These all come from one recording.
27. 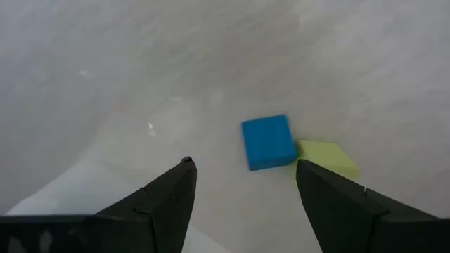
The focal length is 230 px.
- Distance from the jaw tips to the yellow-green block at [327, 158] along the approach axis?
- 1.2 inches
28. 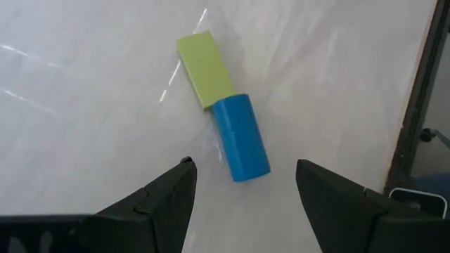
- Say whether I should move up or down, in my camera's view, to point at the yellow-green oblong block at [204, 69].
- up
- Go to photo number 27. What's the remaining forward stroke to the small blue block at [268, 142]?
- 1.3 inches
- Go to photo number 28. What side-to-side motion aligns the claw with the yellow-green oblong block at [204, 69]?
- left: 1.1 inches
